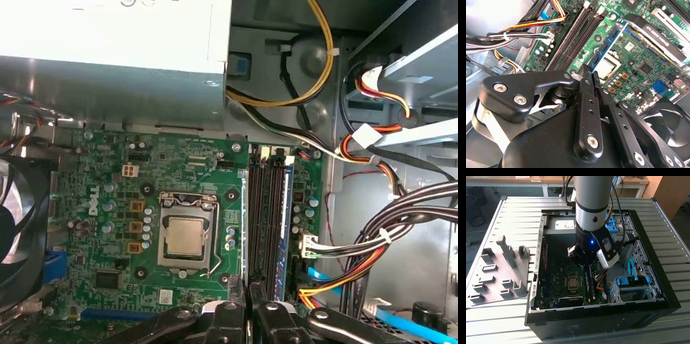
* **the power supply at (108,79) vs the CPU socket at (186,237) nearer:** The power supply
* **the fan at (14,237) camera depth:** 18.3 cm
* **distance between the power supply at (108,79) and the fan at (14,237):** 12.9 cm
* **further back: point (422,19) or point (55,167):** Point (55,167)
* **point (363,71) range from camera:** 20.8 cm
